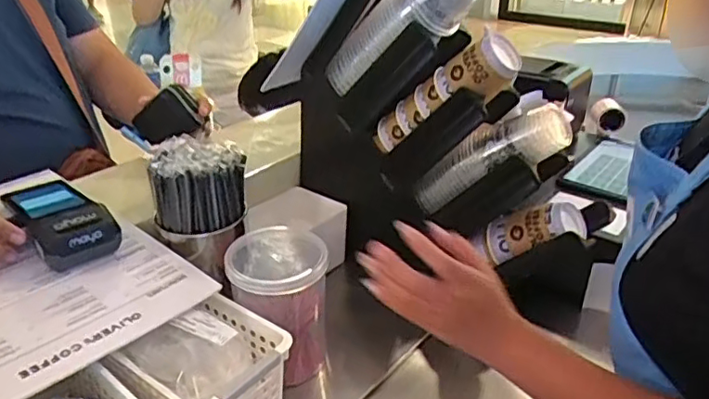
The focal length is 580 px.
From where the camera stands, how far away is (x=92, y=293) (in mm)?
627

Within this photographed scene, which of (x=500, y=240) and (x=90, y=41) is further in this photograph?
(x=90, y=41)

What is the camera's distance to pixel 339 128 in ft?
2.900

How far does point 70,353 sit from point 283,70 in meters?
0.516

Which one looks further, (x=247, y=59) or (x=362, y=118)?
(x=247, y=59)

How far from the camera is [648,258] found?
1.587 ft

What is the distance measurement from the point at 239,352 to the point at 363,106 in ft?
1.299

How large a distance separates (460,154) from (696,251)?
394mm

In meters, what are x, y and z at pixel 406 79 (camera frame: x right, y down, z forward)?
(0.071, -0.167, 0.811)

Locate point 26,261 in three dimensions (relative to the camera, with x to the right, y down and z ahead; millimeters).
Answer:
(-371, 70, 661)

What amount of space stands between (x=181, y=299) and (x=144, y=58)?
98.1 cm

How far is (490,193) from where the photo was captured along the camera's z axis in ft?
2.648

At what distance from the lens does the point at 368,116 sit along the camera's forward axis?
86.1cm

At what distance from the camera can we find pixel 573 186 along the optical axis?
3.131 feet

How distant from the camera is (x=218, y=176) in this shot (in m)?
0.696

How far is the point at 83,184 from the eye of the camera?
0.839 m

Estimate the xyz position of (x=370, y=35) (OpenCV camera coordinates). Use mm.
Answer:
(23, -228, 815)

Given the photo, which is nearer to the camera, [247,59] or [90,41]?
[90,41]

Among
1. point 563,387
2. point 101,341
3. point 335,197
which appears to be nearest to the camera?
point 563,387

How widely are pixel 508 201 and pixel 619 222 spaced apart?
0.167 m

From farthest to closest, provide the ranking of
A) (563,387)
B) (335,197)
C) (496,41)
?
(335,197), (496,41), (563,387)

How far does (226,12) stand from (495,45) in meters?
1.473

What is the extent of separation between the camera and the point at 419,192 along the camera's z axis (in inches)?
33.73
